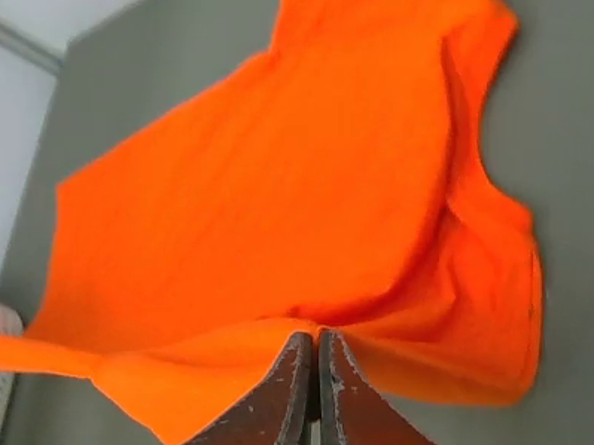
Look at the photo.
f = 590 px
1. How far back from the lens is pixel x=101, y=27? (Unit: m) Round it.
About 0.89 meters
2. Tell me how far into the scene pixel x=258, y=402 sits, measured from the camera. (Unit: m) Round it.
About 0.09 meters
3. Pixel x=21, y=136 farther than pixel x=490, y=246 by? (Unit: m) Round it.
About 0.62 meters
